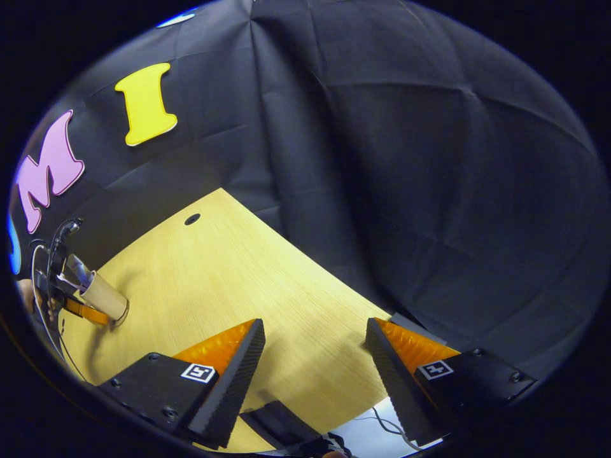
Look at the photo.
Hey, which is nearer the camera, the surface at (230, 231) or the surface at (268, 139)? The surface at (230, 231) is nearer the lens.
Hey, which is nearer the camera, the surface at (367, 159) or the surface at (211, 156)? The surface at (367, 159) is nearer the lens.
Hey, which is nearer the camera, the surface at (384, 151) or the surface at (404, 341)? The surface at (404, 341) is nearer the lens.
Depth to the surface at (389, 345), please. Approximately 9 cm.
